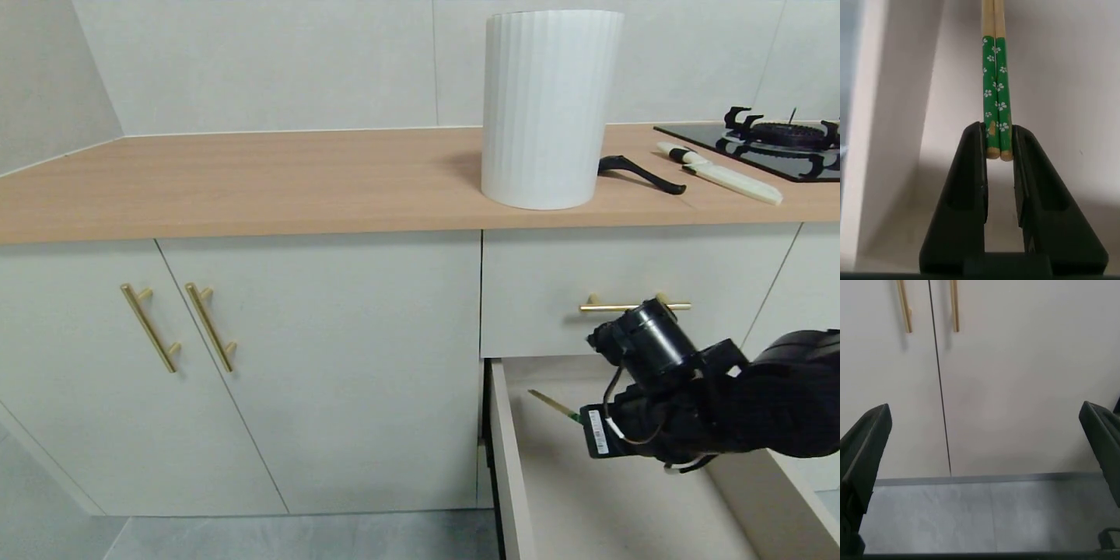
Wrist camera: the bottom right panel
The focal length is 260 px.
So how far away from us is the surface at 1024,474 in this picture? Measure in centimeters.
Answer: 77.1 cm
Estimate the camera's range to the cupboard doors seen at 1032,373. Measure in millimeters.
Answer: 535 mm
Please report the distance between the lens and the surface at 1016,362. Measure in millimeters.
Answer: 514 mm
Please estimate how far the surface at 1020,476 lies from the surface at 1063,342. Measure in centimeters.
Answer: 51.2 cm
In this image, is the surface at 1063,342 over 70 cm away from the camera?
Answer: no
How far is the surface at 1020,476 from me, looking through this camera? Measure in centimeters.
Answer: 87.3 cm
